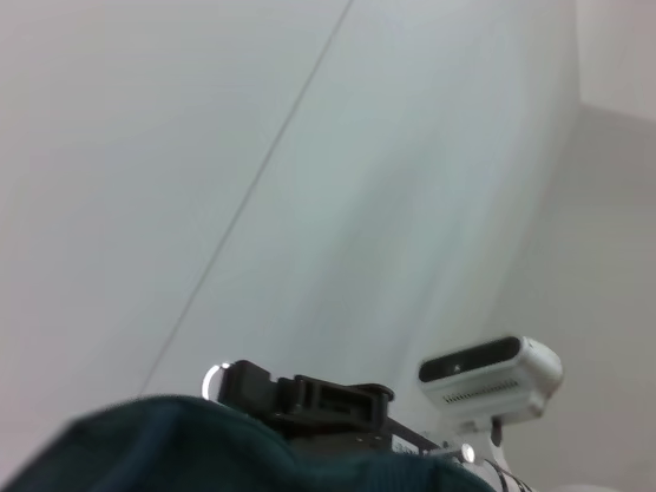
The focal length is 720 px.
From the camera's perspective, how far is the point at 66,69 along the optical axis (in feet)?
1.591

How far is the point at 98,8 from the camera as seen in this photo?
49.2 centimetres

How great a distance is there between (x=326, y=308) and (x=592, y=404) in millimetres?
886

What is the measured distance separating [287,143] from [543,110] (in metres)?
0.912

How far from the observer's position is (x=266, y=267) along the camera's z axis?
2.553ft

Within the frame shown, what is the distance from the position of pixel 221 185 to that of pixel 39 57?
228 mm

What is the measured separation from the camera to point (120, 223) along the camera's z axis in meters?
0.573

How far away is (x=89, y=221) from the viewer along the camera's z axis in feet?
1.786

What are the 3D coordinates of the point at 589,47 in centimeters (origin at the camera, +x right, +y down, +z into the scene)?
(58.1, -44.2, 161.8)

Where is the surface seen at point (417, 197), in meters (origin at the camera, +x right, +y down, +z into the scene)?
(0.133, -0.072, 1.073)

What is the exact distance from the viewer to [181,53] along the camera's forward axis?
1.865 feet

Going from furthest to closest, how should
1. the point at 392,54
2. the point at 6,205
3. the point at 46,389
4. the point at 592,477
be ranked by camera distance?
the point at 592,477 > the point at 392,54 > the point at 46,389 > the point at 6,205

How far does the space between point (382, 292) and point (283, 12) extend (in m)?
0.520

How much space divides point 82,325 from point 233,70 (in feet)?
0.820

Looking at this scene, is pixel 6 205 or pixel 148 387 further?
pixel 148 387

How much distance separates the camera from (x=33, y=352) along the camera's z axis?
0.542 m

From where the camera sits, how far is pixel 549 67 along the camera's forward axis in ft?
4.686

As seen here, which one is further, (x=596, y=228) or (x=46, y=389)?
(x=596, y=228)

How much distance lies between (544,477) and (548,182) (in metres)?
0.665

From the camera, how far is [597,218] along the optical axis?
168.6 cm

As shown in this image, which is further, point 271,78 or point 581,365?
point 581,365

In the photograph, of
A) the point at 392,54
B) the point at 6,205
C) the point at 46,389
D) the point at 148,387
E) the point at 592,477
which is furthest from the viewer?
the point at 592,477

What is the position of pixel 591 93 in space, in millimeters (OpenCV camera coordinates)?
(635, -367, 1750)
